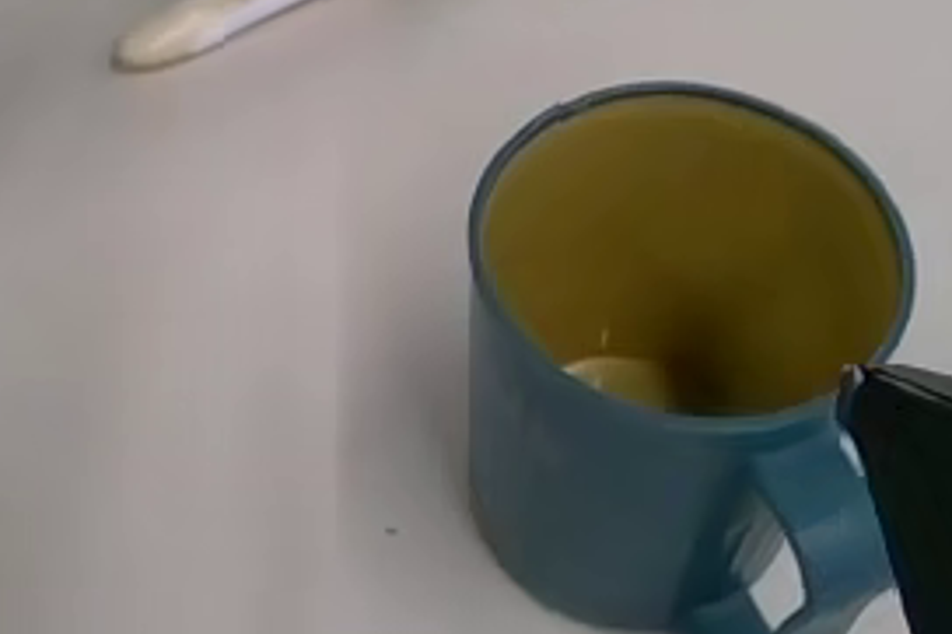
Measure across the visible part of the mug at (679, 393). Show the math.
Physical span ≈ 11.2 cm
Endpoints: (662, 629), (703, 87)
Apparent span = √((703 - 662)² + (629 - 87)²) = 544 px
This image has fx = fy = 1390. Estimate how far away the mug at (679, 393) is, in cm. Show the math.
Depth = focal length × physical span / apparent span = 1390 × 11.2 / 544 = 28.6 cm
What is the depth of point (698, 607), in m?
0.283
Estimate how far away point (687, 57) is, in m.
0.408
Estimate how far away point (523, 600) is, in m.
0.309
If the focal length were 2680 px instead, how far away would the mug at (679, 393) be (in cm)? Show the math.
Depth = focal length × physical span / apparent span = 2680 × 11.2 / 544 = 55.2 cm
